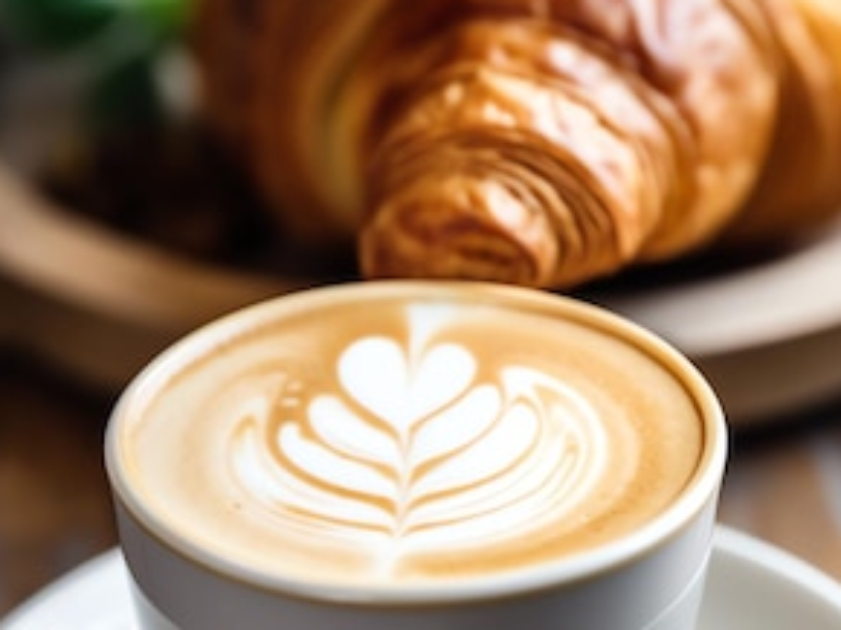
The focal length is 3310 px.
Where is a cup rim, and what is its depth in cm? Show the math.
Pixel: (465, 582)
Endpoints: (105, 454), (726, 448)
Size in the image = sqrt((726 - 105)**2 + (454 - 448)**2) = 621 px
Actual size ~ 8.0 cm
Distance = focal length * actual size / size in the image = 3310 * 8.0 / 621 = 42.6 cm
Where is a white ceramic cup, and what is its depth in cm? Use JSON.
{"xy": [416, 590], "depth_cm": 41.7}
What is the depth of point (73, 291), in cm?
60.3
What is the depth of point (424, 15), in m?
0.598
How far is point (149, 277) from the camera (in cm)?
60.4
